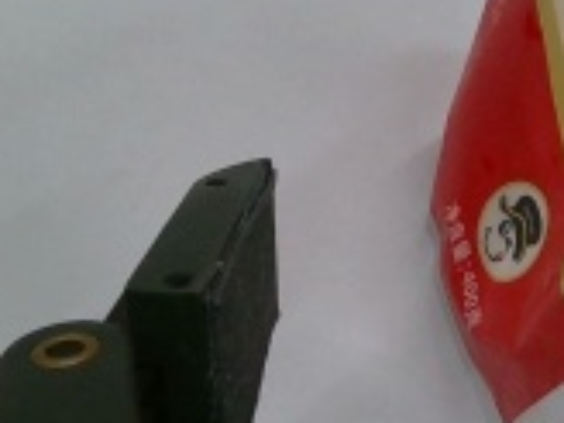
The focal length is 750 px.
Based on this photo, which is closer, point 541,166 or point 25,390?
point 25,390

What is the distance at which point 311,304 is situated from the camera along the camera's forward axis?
0.186 metres

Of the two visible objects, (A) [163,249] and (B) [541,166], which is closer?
(A) [163,249]

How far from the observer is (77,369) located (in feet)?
0.237

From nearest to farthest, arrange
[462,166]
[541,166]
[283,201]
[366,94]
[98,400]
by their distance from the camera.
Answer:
1. [98,400]
2. [541,166]
3. [462,166]
4. [283,201]
5. [366,94]

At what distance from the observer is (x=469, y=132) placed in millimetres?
177

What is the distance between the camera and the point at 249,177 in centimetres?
10.5

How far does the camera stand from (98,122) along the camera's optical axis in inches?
8.01

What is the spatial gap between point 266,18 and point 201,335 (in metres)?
0.168

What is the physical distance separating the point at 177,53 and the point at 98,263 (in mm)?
68

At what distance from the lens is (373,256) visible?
195 millimetres

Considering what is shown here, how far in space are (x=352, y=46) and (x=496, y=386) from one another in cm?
11.5

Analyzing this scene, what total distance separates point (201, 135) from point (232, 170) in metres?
0.097

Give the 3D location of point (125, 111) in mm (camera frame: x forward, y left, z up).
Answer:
(206, 41, 27)

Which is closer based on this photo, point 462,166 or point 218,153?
point 462,166

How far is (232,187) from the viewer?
0.334ft

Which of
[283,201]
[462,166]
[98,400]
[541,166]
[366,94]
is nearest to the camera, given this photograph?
[98,400]

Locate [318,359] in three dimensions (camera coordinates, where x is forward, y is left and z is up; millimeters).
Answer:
(179, -9, -35)

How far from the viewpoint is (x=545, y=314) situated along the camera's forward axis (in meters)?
0.143

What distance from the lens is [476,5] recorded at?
0.812 feet

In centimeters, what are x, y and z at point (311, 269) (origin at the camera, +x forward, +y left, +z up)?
(19.0, -0.8, -1.5)

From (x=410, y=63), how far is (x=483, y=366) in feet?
0.337
